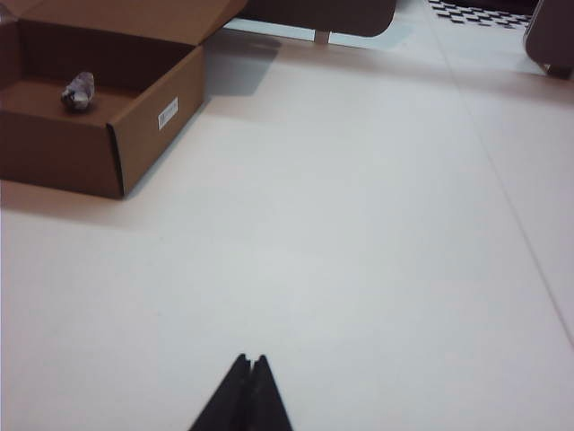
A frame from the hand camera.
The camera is 203 millimeters above the table.
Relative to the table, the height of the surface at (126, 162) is 27 millimeters.
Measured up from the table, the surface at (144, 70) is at 25 millimeters.
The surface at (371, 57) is 0 millimeters above the table.
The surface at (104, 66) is 22 millimeters above the table.
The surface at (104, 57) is 32 millimeters above the table.
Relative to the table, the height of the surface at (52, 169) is 19 millimeters.
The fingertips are 112 millimeters off the table.
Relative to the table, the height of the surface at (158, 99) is 50 millimeters.
